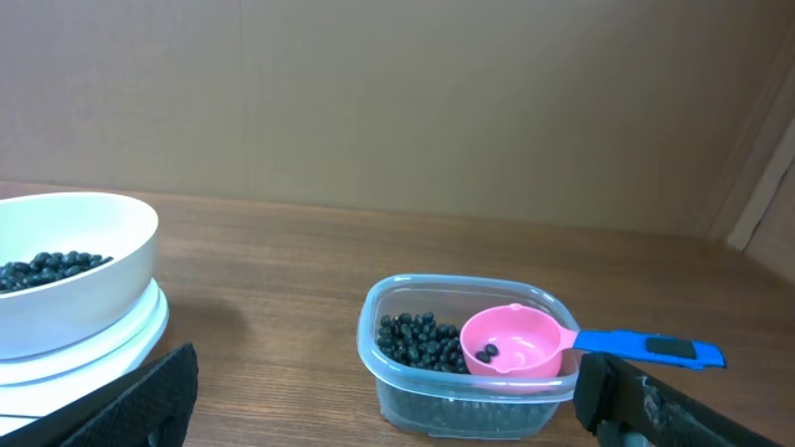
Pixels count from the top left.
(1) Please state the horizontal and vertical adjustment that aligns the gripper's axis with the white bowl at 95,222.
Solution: Left 10.9 inches, down 3.2 inches
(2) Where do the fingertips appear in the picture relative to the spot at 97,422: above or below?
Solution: Above
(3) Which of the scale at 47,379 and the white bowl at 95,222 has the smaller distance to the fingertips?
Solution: The scale
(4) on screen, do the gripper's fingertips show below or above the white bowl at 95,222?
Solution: Below
